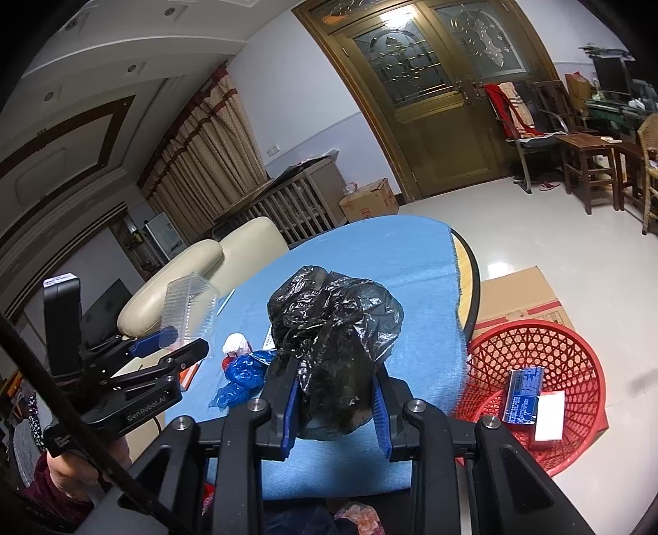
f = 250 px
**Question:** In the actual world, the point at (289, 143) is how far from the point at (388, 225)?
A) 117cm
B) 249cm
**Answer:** B) 249cm

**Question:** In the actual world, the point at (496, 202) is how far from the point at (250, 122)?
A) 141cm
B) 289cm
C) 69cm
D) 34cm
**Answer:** B) 289cm

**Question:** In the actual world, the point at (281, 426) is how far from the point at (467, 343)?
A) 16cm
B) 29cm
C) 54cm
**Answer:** B) 29cm

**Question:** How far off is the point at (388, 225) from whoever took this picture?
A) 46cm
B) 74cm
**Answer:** B) 74cm

